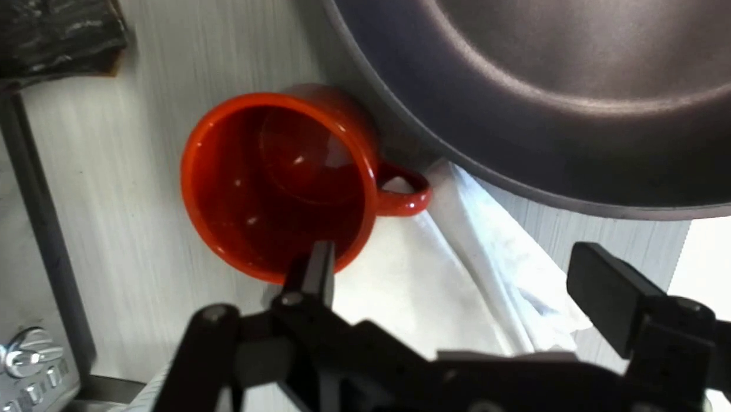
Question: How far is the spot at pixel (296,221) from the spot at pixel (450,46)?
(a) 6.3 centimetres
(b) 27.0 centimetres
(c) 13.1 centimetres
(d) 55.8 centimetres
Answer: c

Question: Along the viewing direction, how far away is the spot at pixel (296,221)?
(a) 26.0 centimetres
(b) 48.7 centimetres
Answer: a

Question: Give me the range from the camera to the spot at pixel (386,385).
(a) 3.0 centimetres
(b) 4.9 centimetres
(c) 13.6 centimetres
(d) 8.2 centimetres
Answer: d

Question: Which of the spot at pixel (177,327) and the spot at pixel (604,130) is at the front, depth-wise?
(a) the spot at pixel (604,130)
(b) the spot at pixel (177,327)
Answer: a

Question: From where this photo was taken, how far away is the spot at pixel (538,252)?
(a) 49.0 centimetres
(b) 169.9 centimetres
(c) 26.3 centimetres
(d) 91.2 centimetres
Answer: c

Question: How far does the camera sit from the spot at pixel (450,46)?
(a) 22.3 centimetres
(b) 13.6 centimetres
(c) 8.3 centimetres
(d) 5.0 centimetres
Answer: a

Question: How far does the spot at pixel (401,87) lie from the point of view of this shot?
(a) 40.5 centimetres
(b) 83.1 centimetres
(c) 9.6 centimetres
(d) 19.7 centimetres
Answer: d

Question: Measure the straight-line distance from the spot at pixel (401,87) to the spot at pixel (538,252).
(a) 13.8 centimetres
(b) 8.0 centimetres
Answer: a

